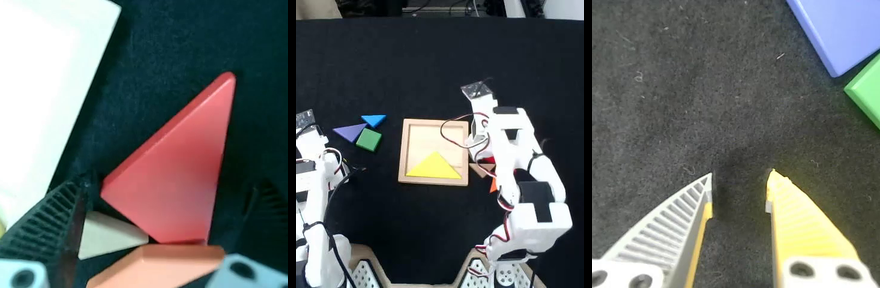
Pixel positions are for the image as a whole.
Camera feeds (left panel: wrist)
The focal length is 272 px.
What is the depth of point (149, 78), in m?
0.104
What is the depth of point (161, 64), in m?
0.102
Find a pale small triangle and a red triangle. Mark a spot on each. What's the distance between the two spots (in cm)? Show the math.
Pale small triangle: pixel (106, 235), depth ≈ 12.4 cm
Red triangle: pixel (179, 174), depth ≈ 11.2 cm
Offset in the image plane ≈ 4.2 cm
Depth offset = 12.4 − 11.2 = 1.2 cm
Straight-line distance = √(offset in the image plane² + depth offset²) = √(4.2² + 1.2²) = 4.4 cm
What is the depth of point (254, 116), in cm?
10.9
